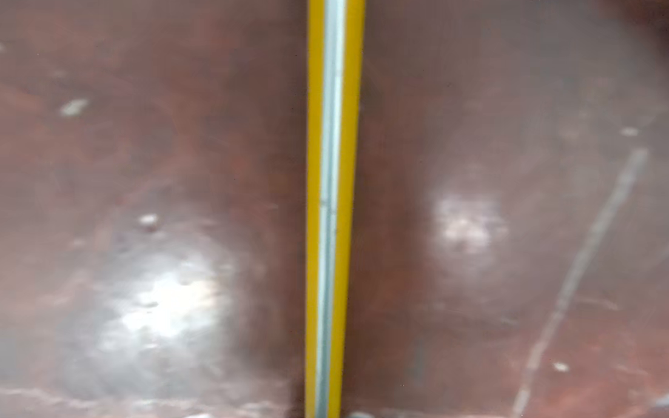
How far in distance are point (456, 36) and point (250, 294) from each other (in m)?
0.05

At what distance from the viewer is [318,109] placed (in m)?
0.06

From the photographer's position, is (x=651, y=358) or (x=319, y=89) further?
(x=651, y=358)

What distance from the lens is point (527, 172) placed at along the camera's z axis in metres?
0.07

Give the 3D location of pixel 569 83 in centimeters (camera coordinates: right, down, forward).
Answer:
(3.5, -1.7, 6.4)

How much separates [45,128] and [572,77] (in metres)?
0.08

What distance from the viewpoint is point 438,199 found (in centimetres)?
7.1

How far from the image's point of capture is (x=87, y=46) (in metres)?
0.06

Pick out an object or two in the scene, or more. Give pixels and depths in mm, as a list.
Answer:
- yellow pencil [337,116]: 63 mm

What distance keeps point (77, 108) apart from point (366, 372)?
0.232 feet

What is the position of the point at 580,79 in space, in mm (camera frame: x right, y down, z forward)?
(37, -18, 63)

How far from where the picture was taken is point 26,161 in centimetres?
6.6

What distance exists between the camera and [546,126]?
6.6 cm

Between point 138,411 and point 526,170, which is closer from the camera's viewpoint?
point 526,170

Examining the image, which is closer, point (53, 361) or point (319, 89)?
point (319, 89)

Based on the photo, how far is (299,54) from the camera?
6.0 centimetres

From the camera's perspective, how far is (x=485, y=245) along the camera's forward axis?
2.93 inches

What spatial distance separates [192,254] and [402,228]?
38 millimetres
